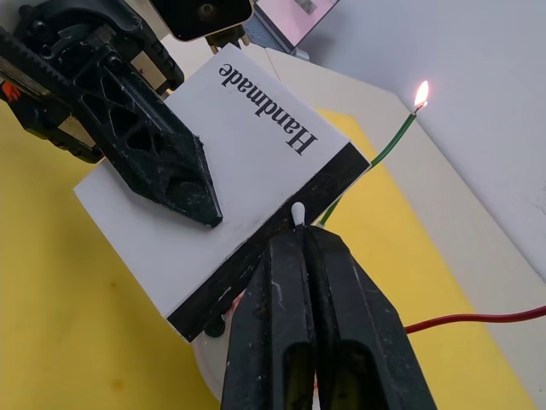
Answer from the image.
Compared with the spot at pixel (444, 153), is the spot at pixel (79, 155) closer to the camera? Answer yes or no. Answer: Yes
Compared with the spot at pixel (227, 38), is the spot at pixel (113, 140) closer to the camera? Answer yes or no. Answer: Yes
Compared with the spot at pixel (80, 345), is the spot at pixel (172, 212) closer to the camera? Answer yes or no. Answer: Yes
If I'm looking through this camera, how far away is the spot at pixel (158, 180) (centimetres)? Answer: Approximately 11.3 cm
